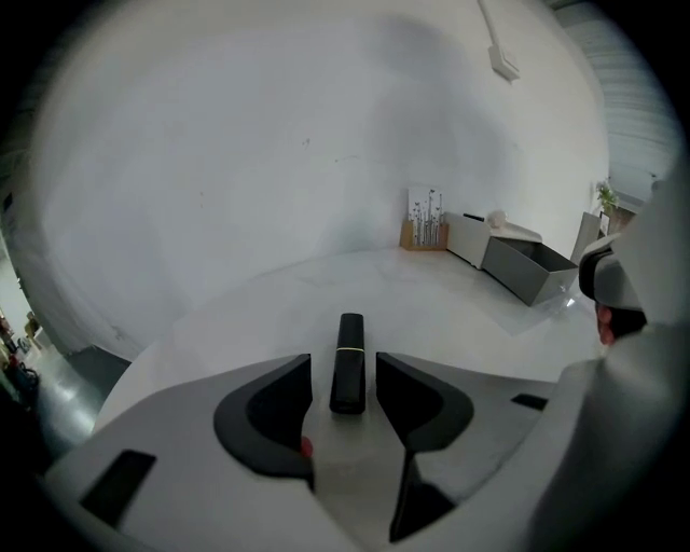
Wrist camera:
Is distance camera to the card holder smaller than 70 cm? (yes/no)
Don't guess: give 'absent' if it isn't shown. yes
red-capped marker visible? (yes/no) no
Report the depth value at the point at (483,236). around 23.7 cm
